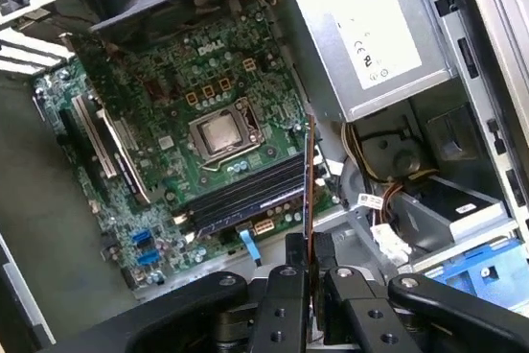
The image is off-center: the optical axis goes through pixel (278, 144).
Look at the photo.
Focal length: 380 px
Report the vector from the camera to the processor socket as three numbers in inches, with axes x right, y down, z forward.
(-2.1, -0.5, 15.2)
